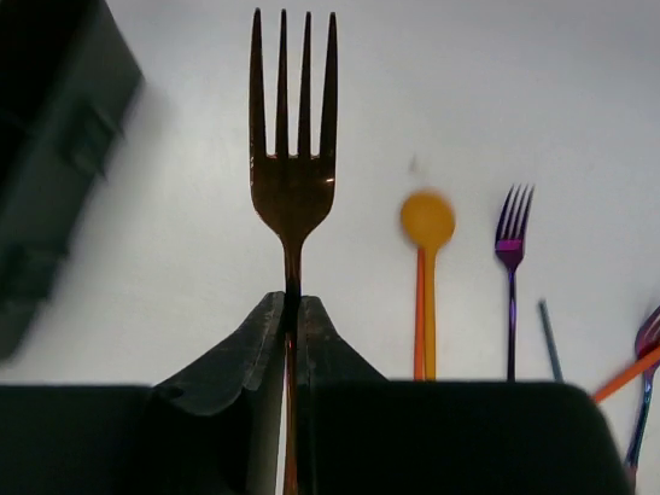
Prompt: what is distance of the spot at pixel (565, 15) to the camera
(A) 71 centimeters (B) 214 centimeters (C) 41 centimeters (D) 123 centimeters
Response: (C) 41 centimeters

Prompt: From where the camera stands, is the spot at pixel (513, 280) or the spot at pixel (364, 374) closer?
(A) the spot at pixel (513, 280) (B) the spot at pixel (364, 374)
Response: (B) the spot at pixel (364, 374)

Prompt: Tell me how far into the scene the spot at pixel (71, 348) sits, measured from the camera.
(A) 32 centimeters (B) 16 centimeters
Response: (A) 32 centimeters

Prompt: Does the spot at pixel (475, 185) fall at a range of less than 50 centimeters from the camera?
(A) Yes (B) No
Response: (A) Yes

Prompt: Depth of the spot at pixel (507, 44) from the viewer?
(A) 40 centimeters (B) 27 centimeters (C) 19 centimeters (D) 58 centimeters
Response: (A) 40 centimeters

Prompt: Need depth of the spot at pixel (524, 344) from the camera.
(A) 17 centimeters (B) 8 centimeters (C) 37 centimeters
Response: (C) 37 centimeters

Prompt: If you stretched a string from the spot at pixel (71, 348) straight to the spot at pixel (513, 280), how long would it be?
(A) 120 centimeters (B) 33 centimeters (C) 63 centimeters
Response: (B) 33 centimeters

